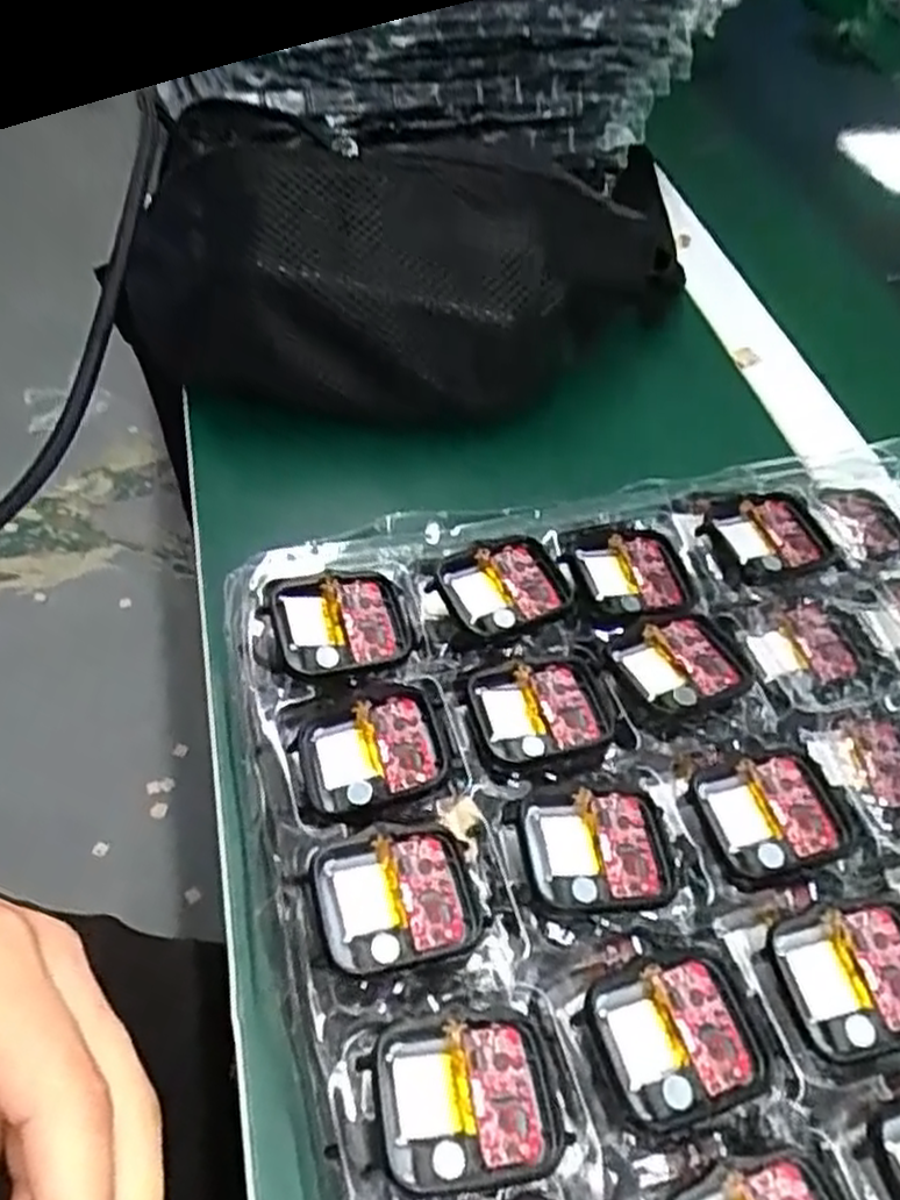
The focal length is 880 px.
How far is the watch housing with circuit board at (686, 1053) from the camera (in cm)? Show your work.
Edge pixels: (642, 966), (714, 1115)
Physical span ≈ 4.3 cm
Apparent span = √((714 - 642)² + (1115 - 966)²) = 165 px
Distance from the camera = focal length · physical span / apparent span = 880 · 4.3 / 165 = 22.9 cm
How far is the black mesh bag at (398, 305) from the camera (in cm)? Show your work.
Edge pixels: (116, 301), (672, 298)
Physical span ≈ 27.3 cm
Apparent span = √((672 - 116)² + (301 - 298)²) = 556 px
Distance from the camera = focal length · physical span / apparent span = 880 · 27.3 / 556 = 43.2 cm
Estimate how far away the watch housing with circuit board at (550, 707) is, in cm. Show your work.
Edge pixels: (474, 718), (612, 718)
Physical span ≈ 4.5 cm
Apparent span = 612 - 474 = 138 px
Distance from the camera = focal length · physical span / apparent span = 880 · 4.5 / 138 = 28.7 cm
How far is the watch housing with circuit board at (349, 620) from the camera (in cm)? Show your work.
Edge pixels: (272, 627), (409, 627)
Physical span ≈ 4.6 cm
Apparent span = 409 - 272 = 137 px
Distance from the camera = focal length · physical span / apparent span = 880 · 4.6 / 137 = 29.5 cm
